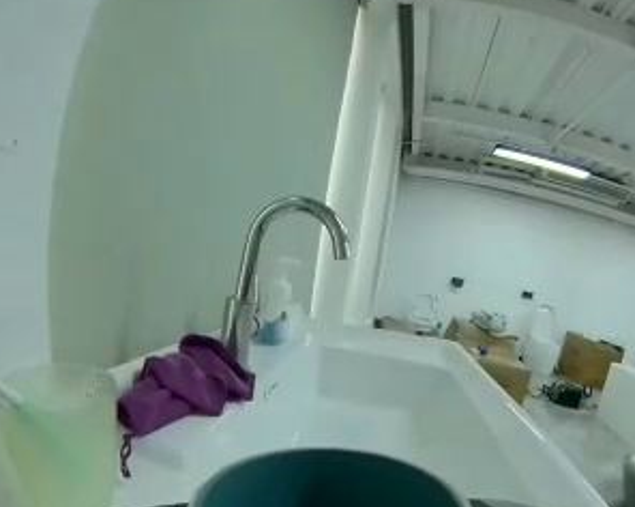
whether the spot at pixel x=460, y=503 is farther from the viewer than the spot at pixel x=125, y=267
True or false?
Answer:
False.
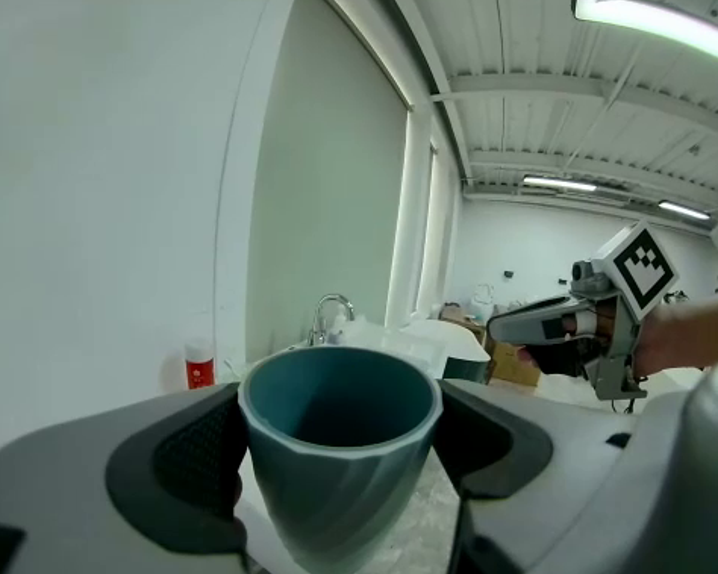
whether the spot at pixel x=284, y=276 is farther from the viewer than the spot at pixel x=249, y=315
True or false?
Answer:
True.
